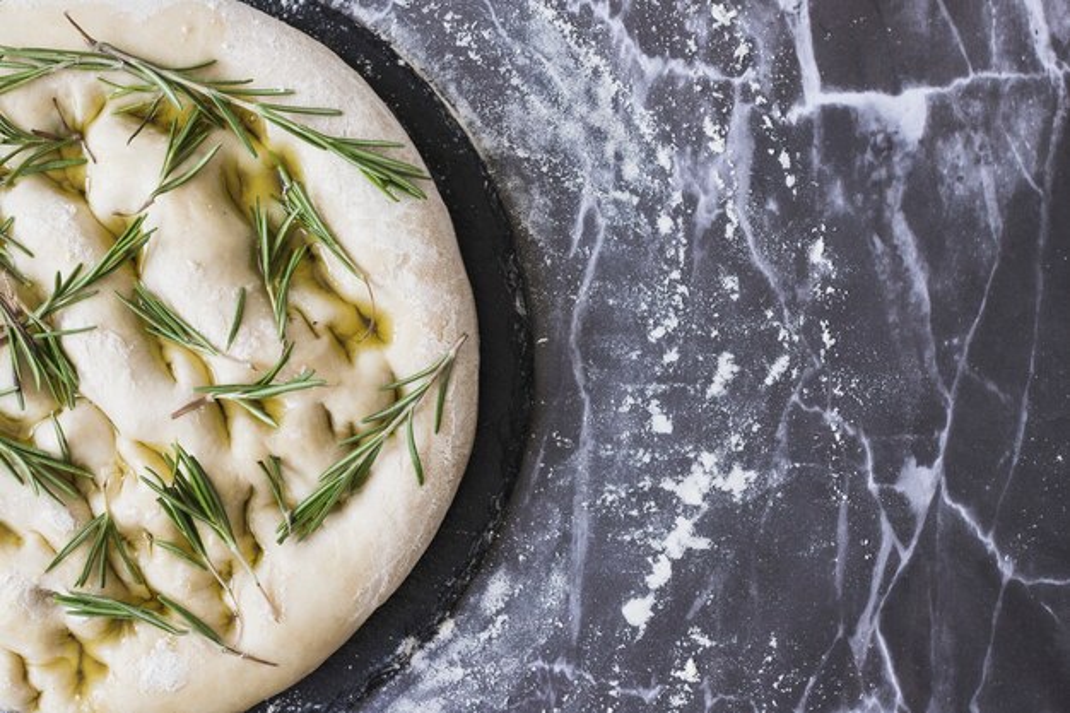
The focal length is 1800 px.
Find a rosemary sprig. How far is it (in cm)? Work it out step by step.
Position in the image: (146, 616)
Edge pixels: (53, 594), (276, 664)
Size in the image = √((276 - 53)² + (664 - 594)²) = 234 px
Actual size ≈ 7.3 cm
Distance from the camera = focal length · actual size / size in the image = 1800 · 7.3 / 234 = 56.2 cm
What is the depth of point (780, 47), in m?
0.616
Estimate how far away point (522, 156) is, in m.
0.626
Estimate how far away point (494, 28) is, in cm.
62.4
